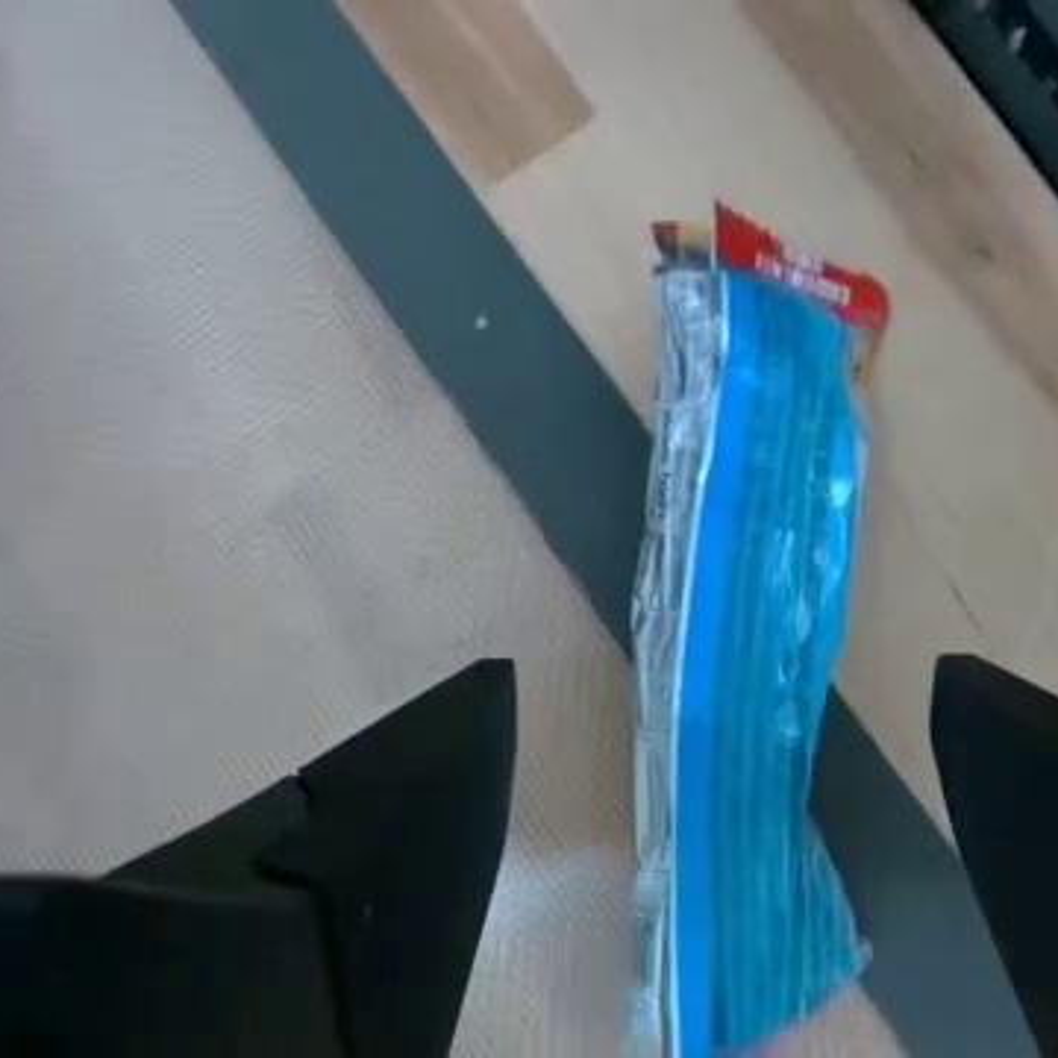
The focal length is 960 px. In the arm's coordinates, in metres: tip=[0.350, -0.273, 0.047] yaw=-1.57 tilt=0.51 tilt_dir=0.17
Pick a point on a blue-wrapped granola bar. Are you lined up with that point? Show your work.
Blue-wrapped granola bar: pixel (747, 636)
Where the gripper would land: (734, 702)
Gap right in the image: about 0.002 m
Gap up in the image: about 0.009 m
Image right, in the arm's axes = (cos(yaw), sin(yaw)) = (cos(-1.57), sin(-1.57)) = (0.001, -1.000)
Image up, in the arm's axes = (-sin(yaw), cos(yaw)) = (1.000, 0.001)
Move = gap right * image right + gap up * image up = 0.002 * (0.001, -1.000) + 0.009 * (1.000, 0.001) = (0.009, -0.002) m
New position = tip + move = (0.350, -0.273) + (0.009, -0.002) = (0.359, -0.275) m
Distance to move = sqrt(0.009^2 + (-0.002)^2) = 0.009 m
Lined up (within 0.02 m)? 0.009 < 0.02, so yes
